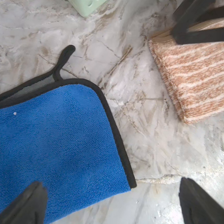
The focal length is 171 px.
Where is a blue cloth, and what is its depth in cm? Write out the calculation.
Location: (51, 145)
Edge pixels: (18, 85), (71, 213)
Size in pixels = sqrt((71 - 18)^2 + (213 - 85)^2) = 139 px
Actual size: about 16.1 cm
Distance from the camera = focal length * actual size / size in pixels = 171 * 16.1 / 139 = 19.8 cm
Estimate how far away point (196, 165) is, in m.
0.212
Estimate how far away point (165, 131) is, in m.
0.221
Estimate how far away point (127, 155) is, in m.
0.199
